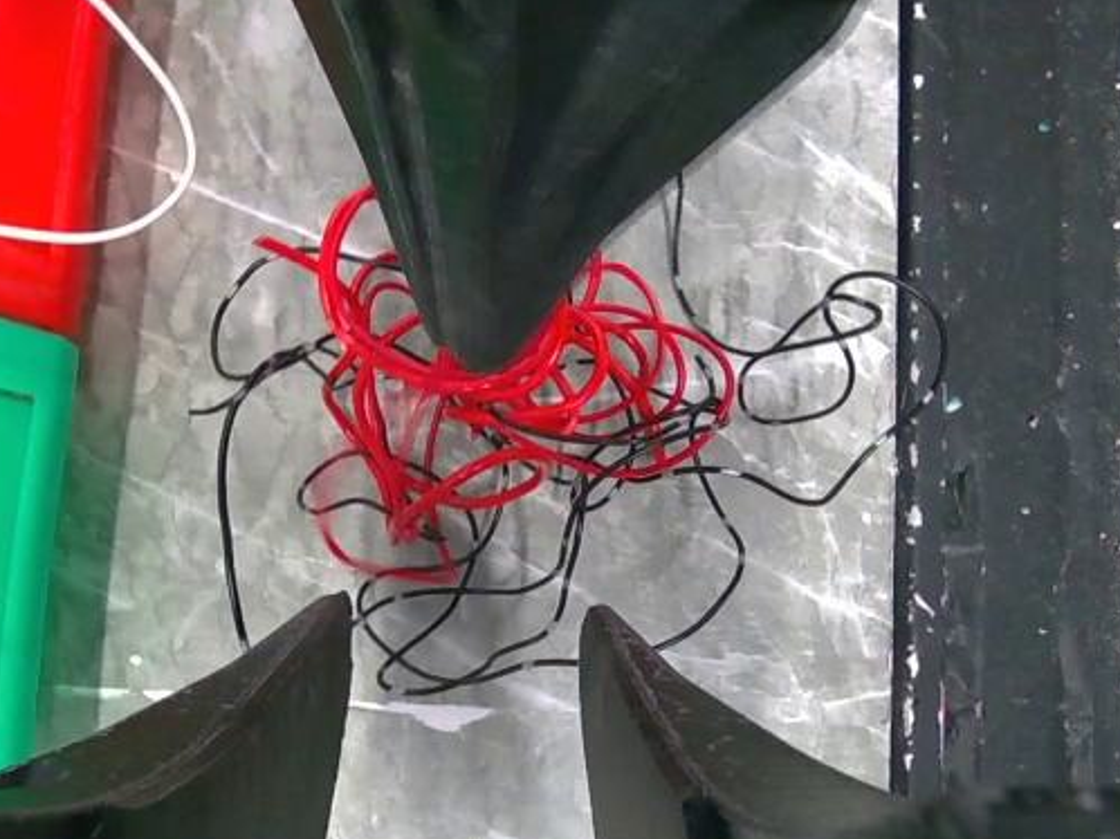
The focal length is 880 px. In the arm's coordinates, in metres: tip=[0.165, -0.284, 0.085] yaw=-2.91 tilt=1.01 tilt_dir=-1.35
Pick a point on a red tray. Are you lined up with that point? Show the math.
Red tray: pixel (1, 88)
Going straight down, the gripper lands at: (472, 627)
Error right in the image ≈ -0.103 m
Error up in the image ≈ 0.114 m
Image right, in the arm's axes = (cos(yaw), sin(yaw)) = (cos(-2.91), sin(-2.91)) = (-0.973, -0.230)
Image up, in the arm's axes = (-sin(yaw), cos(yaw)) = (0.230, -0.973)
Move = error right × image right + error up × image up = -0.103 × (-0.973, -0.230) + 0.114 × (0.230, -0.973) = (0.126, -0.087) m
New position = tip + move = (0.165, -0.284) + (0.126, -0.087) = (0.291, -0.371) m
Distance to move = √(0.126² + (-0.087)²) = 0.153 m
Lined up (within 0.02 m)? 0.153 ≥ 0.02, so no
